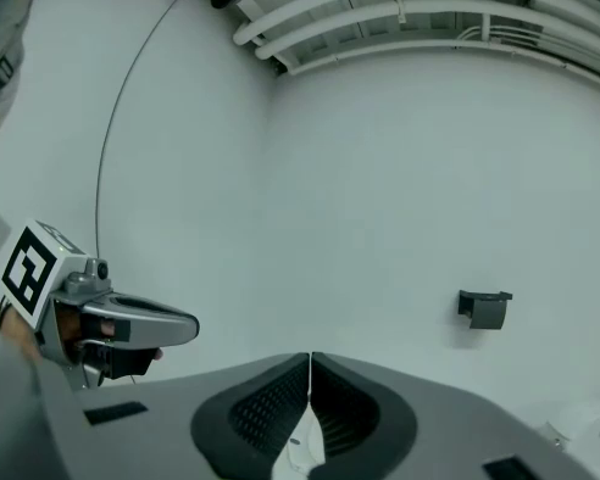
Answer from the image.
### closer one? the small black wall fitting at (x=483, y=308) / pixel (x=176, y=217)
The small black wall fitting at (x=483, y=308).

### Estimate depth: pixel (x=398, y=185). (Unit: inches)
About 28.9 inches.

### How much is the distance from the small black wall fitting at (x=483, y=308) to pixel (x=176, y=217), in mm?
About 1187 millimetres.

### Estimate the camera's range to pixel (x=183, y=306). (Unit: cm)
About 67.1 centimetres.

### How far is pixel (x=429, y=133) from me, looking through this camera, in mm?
About 692 millimetres.

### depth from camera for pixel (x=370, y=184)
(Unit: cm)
About 79.7 centimetres.

